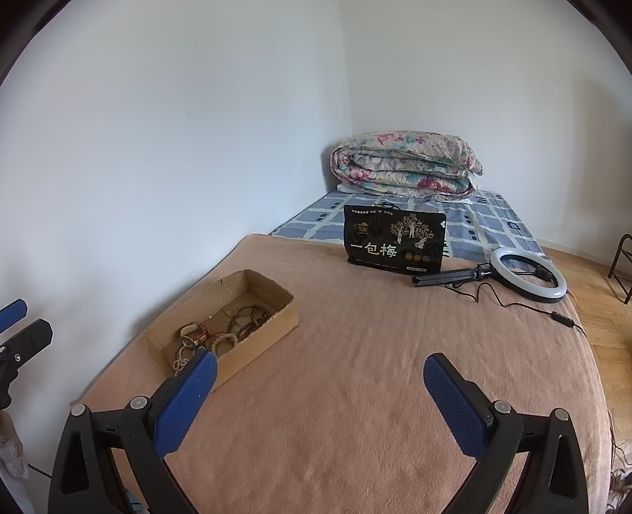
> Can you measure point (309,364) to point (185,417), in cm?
32 cm.
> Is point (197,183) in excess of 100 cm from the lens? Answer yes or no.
No.
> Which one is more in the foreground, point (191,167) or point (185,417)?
Point (185,417).
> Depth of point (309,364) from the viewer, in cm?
37 cm.
